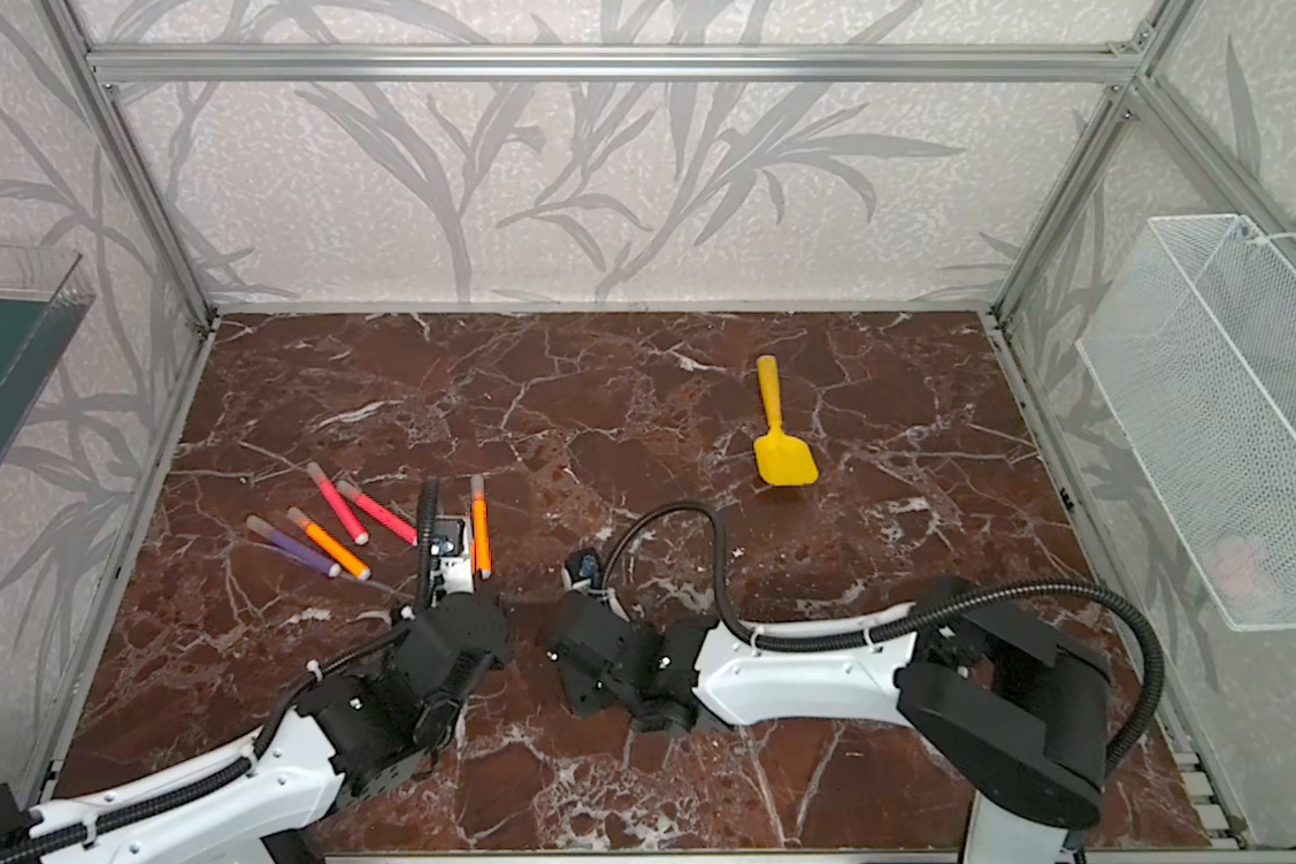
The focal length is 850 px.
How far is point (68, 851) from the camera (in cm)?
44.4
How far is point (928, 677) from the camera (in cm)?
47.4
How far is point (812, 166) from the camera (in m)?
1.107
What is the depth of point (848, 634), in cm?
54.1
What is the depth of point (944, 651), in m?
0.517
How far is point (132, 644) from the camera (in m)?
0.917
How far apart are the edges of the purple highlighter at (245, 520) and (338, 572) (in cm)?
13.7
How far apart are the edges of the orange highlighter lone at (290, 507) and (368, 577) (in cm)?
13.5
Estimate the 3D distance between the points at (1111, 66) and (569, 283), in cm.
71.3
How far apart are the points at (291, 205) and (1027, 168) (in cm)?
97.6
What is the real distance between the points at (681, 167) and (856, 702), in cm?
74.7
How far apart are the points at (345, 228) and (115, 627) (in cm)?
57.2
